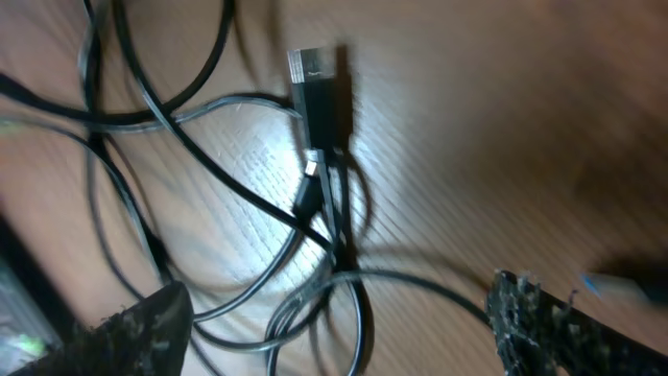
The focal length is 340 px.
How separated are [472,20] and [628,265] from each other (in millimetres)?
102

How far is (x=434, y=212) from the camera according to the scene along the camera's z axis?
14.2cm

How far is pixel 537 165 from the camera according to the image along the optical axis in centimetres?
12.2

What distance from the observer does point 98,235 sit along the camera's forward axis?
25.3 cm

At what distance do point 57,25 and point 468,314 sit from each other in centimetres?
28.8

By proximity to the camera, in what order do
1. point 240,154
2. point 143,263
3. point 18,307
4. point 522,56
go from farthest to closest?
point 18,307
point 143,263
point 240,154
point 522,56

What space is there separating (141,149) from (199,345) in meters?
0.14

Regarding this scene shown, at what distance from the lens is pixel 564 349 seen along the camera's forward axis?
61 millimetres

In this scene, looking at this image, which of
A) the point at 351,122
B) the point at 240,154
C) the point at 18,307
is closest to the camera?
the point at 351,122

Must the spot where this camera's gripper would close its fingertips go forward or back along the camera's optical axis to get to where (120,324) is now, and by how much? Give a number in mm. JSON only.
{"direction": "back", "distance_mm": 28}

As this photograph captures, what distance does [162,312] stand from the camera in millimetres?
74

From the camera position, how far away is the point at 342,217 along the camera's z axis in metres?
0.16

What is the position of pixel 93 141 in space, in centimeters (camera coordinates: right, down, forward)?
(-16.0, -3.0, 22.6)

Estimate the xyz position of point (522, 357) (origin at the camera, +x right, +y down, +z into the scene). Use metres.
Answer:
(0.045, 0.041, 0.080)

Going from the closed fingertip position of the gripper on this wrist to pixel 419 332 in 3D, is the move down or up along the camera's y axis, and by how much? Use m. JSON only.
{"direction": "down", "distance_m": 0.034}

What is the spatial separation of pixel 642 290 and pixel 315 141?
0.433 ft

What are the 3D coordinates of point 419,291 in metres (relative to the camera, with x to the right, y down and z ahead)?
(0.040, 0.048, 0.154)

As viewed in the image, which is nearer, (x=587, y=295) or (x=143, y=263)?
(x=587, y=295)

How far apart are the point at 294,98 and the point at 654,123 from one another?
0.13m

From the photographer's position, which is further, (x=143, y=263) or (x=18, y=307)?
(x=18, y=307)

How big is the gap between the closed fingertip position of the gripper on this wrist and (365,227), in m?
0.07

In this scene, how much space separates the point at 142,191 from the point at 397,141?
0.17 metres

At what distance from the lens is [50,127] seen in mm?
244

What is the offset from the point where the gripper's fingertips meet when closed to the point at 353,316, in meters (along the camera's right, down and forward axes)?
(0.012, 0.032, 0.078)

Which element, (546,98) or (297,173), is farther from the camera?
(297,173)

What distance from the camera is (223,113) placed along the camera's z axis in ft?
0.57

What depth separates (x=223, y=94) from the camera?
0.17 m
